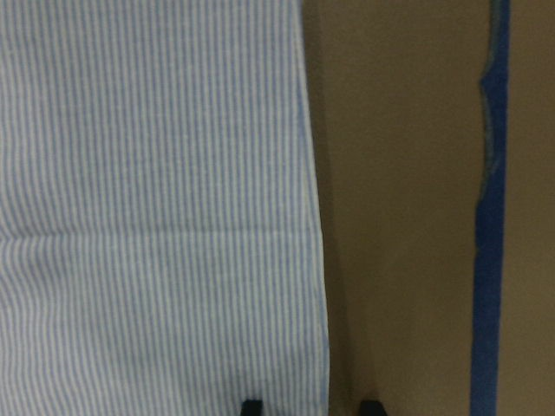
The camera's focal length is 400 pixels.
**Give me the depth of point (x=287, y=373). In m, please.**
Roughly 0.145 metres

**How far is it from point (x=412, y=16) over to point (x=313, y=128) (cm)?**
Roughly 4.7 centimetres

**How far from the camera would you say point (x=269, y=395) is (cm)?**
Roughly 14.6 centimetres

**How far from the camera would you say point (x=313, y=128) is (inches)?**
Roughly 5.2 inches

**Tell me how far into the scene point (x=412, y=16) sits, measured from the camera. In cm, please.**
Roughly 12.8 centimetres

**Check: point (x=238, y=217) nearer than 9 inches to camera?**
Yes

